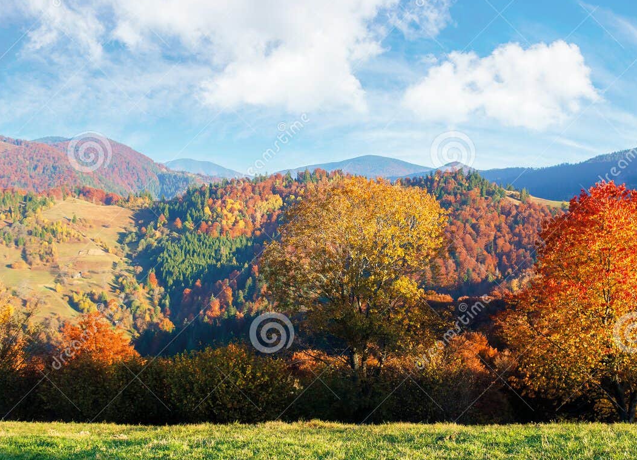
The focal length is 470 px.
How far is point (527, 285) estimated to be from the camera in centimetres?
2944

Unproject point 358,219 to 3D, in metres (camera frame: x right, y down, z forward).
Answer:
(2.56, -0.58, 29.10)

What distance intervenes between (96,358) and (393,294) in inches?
970

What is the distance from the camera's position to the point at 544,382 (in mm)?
24147

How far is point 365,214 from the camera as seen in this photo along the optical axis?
95.9 feet

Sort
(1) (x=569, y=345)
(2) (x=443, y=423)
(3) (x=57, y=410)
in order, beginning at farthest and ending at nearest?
(3) (x=57, y=410) → (1) (x=569, y=345) → (2) (x=443, y=423)

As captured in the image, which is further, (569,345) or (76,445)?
(569,345)

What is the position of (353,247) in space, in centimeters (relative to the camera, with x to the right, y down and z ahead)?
(223, 114, 2914)

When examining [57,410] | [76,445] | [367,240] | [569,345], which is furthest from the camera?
[57,410]

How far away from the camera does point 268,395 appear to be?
2962 centimetres

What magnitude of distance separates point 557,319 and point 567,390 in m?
5.39

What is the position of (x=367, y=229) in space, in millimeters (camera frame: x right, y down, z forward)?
(3069, 17, 28919)

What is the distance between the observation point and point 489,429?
49.3ft

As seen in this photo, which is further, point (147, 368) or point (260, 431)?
point (147, 368)

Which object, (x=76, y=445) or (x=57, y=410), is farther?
(x=57, y=410)

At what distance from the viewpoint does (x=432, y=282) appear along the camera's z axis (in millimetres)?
30507

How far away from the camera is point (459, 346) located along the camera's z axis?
1787 inches

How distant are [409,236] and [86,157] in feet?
78.8

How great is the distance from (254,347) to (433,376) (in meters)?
13.8

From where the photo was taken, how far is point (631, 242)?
22372mm

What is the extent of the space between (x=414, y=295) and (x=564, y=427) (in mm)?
13742

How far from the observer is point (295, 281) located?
2953 centimetres

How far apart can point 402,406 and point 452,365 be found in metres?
5.75
